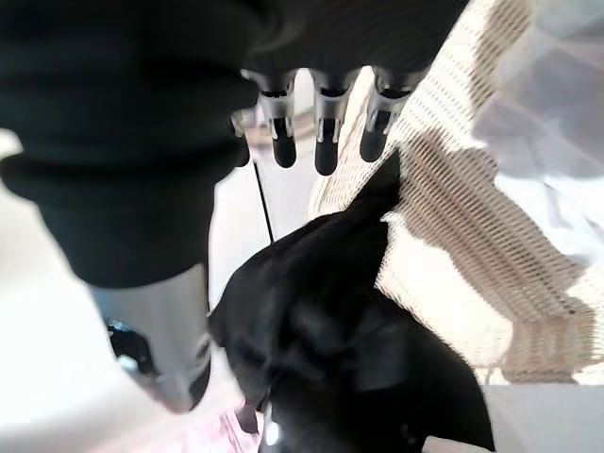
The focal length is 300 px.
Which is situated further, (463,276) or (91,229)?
(463,276)

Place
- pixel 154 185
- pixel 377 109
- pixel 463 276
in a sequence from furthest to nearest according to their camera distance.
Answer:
pixel 463 276 → pixel 377 109 → pixel 154 185

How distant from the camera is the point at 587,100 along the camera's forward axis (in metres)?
0.15

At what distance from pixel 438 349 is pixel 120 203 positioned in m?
0.14

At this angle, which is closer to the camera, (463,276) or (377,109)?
(377,109)

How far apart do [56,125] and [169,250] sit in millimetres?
33

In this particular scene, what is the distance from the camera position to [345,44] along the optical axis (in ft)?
0.22

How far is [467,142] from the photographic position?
227 millimetres

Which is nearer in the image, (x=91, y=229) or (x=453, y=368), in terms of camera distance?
(x=91, y=229)

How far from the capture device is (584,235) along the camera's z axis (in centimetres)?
18.5

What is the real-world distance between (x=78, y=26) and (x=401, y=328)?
14.8 centimetres

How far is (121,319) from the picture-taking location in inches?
3.31

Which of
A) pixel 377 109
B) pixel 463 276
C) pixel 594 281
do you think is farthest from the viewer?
pixel 463 276

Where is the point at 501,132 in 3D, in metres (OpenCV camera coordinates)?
(0.143, -0.072, 0.200)

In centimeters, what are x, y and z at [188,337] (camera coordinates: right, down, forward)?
(-3.4, 3.3, 10.1)

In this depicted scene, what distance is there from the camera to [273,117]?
5.69 inches

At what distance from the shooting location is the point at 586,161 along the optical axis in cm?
16.3

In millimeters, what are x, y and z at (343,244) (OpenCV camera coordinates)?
(34, 2, 177)

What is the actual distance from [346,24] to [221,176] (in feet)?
0.14

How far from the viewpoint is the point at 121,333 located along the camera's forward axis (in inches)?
3.56

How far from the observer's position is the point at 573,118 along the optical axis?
6.37 inches

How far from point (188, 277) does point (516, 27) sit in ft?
0.74

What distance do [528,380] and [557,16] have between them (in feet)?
0.81
